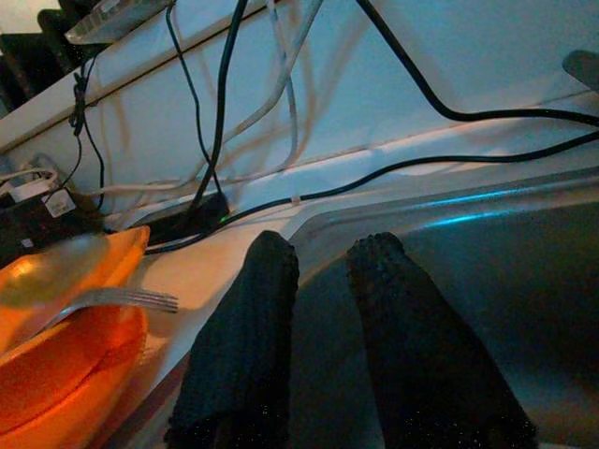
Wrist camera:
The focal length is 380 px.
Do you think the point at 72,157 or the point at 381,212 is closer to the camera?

The point at 381,212 is closest.

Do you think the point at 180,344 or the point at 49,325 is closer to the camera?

The point at 49,325 is closest.

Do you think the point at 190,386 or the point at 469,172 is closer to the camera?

The point at 190,386 is closest.

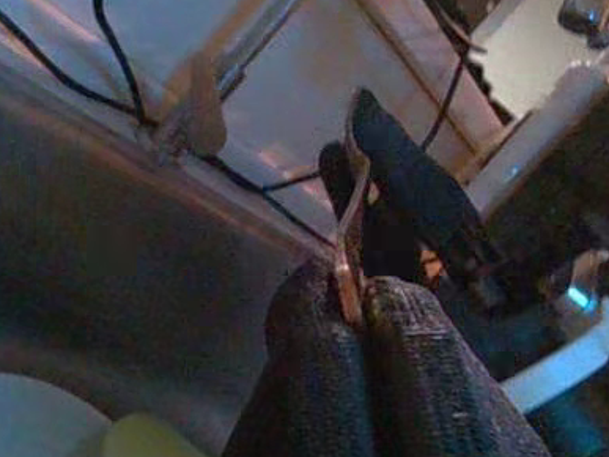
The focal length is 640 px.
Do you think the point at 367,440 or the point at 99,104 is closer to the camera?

The point at 367,440 is closest.

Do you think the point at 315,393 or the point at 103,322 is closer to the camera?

The point at 315,393 is closest.

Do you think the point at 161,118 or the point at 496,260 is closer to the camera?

The point at 496,260 is closest.

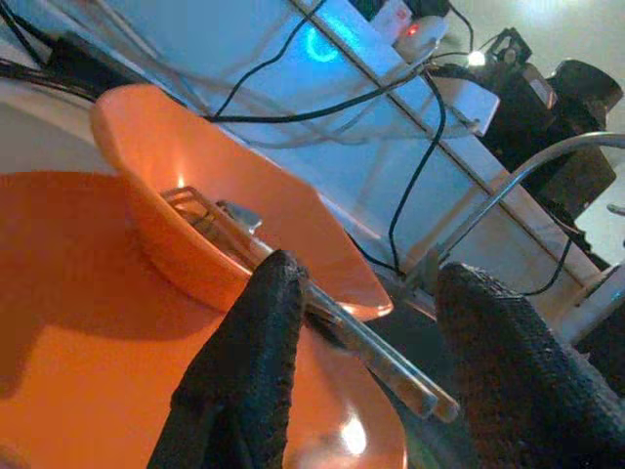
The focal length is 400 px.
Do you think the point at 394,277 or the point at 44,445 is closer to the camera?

The point at 44,445 is closest.

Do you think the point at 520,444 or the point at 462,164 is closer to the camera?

The point at 520,444 is closest.

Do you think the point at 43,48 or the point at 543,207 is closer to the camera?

The point at 43,48 is closest.

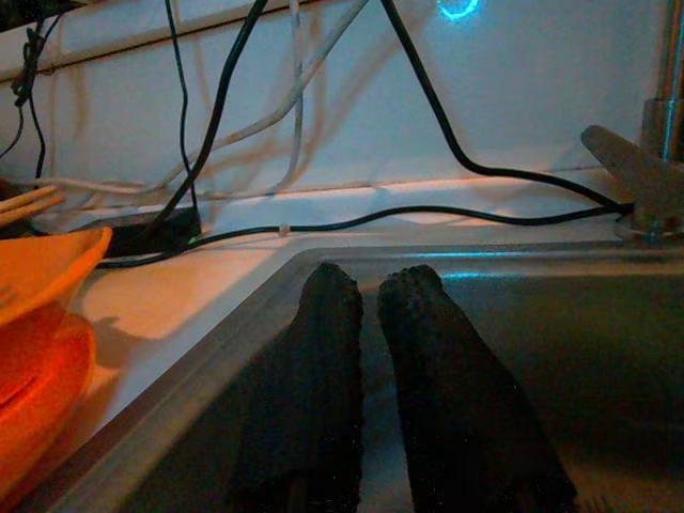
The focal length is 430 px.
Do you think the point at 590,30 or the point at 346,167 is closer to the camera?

The point at 590,30 is closest.

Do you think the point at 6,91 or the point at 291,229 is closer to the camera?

The point at 291,229 is closest.

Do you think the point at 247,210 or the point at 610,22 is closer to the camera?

The point at 610,22 is closest.

